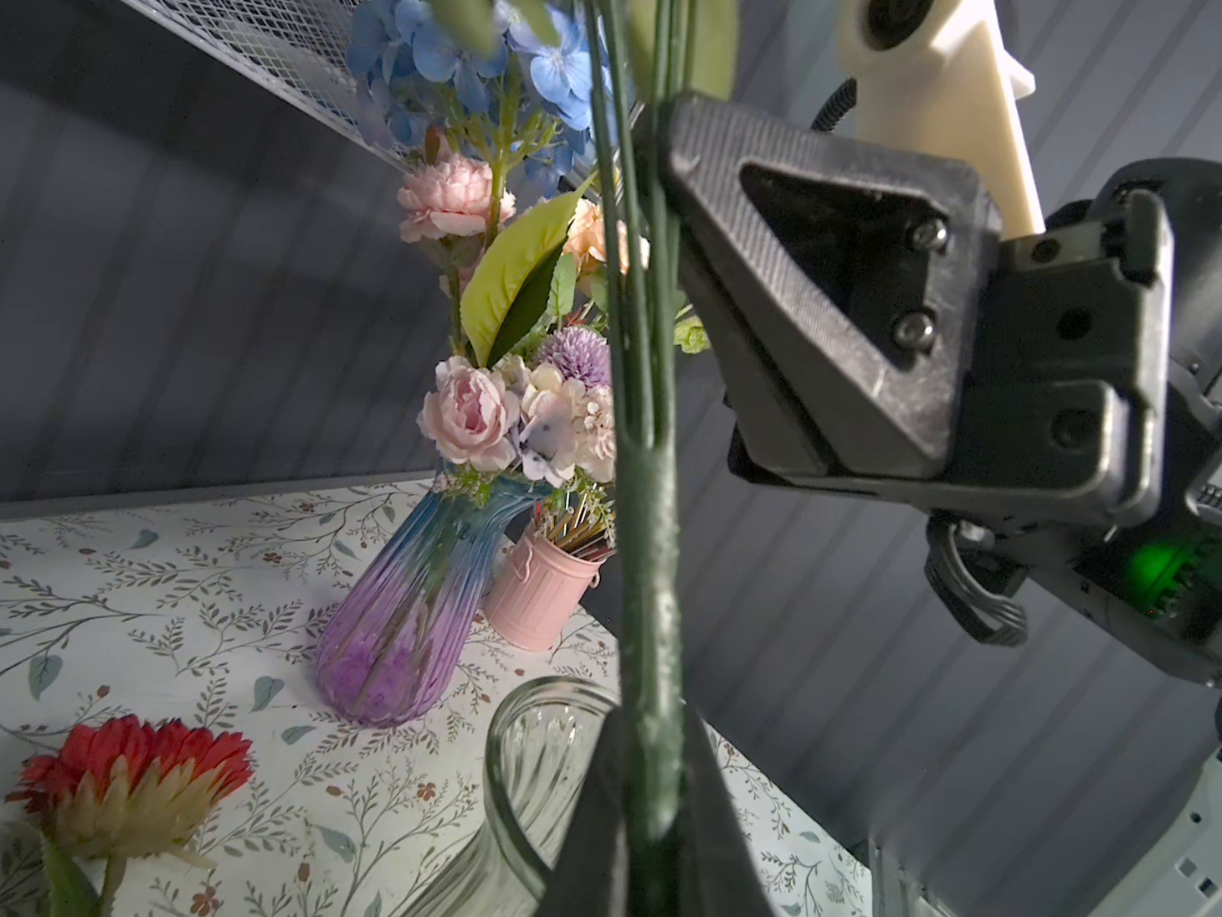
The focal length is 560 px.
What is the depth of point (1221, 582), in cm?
17.3
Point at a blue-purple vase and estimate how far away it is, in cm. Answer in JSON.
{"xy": [411, 611], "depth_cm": 41.6}
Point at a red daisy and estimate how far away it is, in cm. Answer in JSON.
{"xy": [130, 775], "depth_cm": 26.7}
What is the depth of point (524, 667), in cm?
58.6
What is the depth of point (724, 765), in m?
0.63
